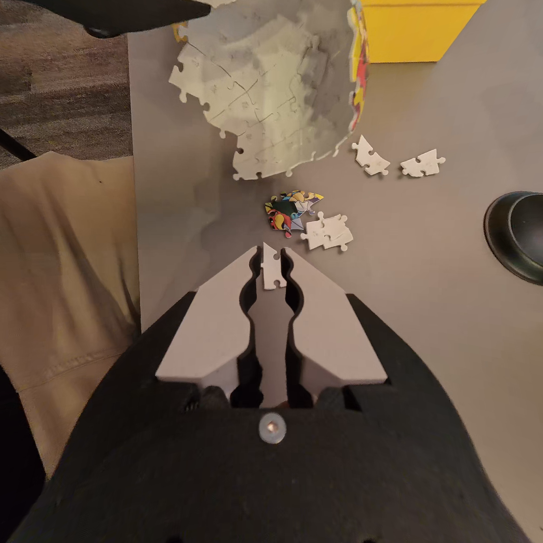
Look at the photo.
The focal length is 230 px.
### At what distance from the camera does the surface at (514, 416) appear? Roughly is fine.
It's about 0.17 m away.

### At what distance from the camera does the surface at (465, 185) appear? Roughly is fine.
It's about 0.22 m away.

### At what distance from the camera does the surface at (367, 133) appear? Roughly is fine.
It's about 0.23 m away.

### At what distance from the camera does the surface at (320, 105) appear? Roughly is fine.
It's about 0.17 m away.

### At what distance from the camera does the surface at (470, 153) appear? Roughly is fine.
It's about 0.23 m away.

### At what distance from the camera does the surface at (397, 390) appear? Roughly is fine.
It's about 0.06 m away.

